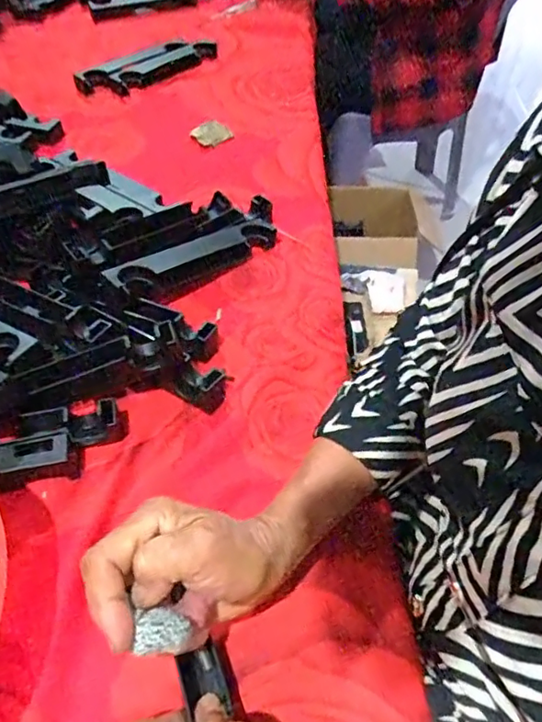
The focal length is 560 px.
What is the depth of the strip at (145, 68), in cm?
85.3
